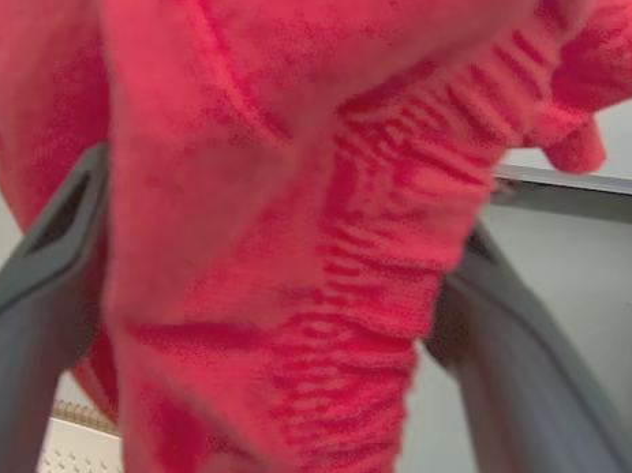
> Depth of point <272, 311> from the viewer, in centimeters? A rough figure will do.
8 centimeters.
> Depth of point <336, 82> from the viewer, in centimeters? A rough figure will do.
6 centimeters.
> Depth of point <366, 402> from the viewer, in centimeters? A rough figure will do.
9 centimeters.
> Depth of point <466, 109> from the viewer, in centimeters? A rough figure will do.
7 centimeters.
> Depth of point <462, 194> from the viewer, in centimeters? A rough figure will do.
8 centimeters.
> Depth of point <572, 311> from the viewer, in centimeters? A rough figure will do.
74 centimeters.
